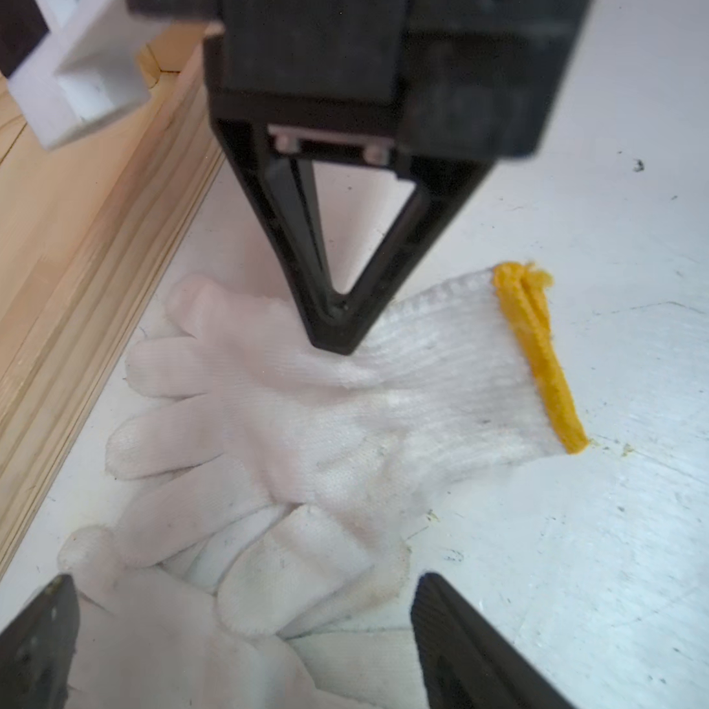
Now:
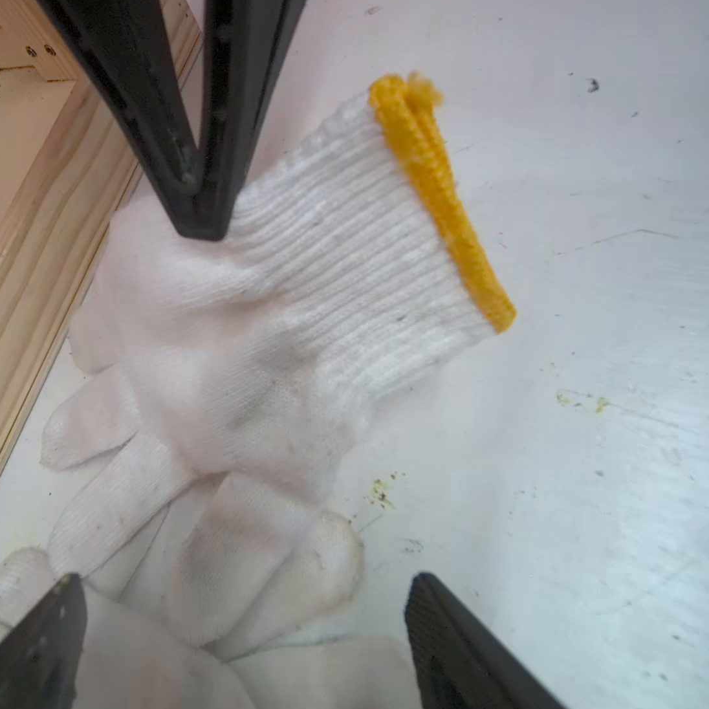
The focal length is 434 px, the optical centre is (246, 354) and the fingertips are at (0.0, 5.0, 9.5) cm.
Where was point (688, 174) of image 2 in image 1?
out of view
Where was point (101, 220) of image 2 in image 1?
[172, 230]
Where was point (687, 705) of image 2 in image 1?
[682, 705]
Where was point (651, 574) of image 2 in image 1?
[659, 596]
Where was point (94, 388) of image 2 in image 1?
[176, 414]
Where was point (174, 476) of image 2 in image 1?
[252, 498]
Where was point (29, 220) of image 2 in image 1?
[115, 229]
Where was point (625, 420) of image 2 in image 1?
[646, 466]
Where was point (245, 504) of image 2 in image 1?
[314, 532]
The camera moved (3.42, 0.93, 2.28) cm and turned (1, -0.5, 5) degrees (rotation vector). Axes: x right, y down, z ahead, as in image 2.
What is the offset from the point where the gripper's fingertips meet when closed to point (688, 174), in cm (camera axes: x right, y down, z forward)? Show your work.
In image 1: out of view, so can't triangulate
Estimated depth: about 15.3 cm
Right of the camera: about 15.6 cm
Down from the camera: about -6.0 cm
Offset = (right, down, depth) - fingertips = (15.6, -6.0, 15.3) - (0.0, 5.0, 9.5) = (15.6, -11.0, 5.8) cm
Is that point where the fingertips would close? no
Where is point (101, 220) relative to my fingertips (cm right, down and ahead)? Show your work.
In image 1: (172, 230)
Lens distortion: small
With the camera's turn undone = (172, 230) rotated by (-1, 0.5, -5) degrees = (166, 245)
Disparity in x = 166 - 101 = 65 px
Pixels from centre = 166 - 246 = -80 px
Depth = (focal length * move right - pixels from centre * move ahead) / disparity = (434 * 3.42 - (-80) * 2.28) / 65 = (1484.28 - (-182.4)) / 65 = 1666.68 / 65 = 25.6 cm
Right of the camera: about -8.5 cm
Down from the camera: about -7.3 cm
Offset = (right, down, depth) - fingertips = (-8.5, -7.3, 25.6) - (0.0, 5.0, 9.5) = (-8.5, -12.3, 16.1) cm
Is that point where the fingertips would close? no
